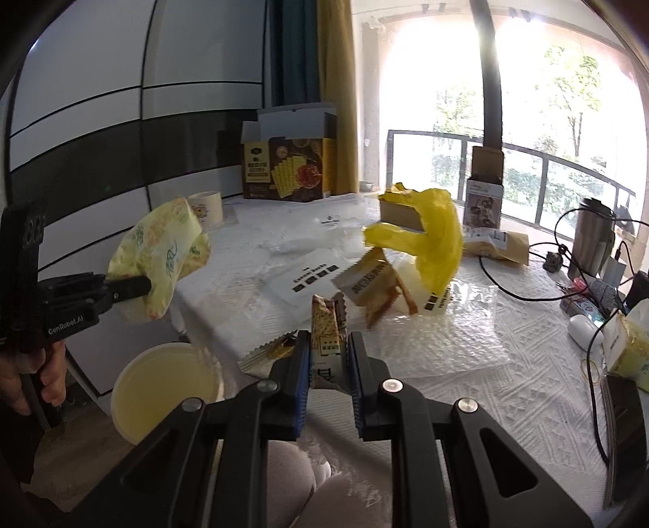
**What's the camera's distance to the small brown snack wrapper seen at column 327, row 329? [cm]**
Approx. 12.1 cm

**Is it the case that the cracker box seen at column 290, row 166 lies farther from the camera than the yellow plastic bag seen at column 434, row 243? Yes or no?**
Yes

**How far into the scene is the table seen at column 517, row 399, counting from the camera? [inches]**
Approx. 5.9 in

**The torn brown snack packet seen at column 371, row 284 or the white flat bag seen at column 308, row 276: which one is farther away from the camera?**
The white flat bag

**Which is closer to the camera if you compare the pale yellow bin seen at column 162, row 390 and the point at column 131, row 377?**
The point at column 131, row 377

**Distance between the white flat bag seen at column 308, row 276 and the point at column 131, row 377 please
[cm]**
Approx. 40.7 cm

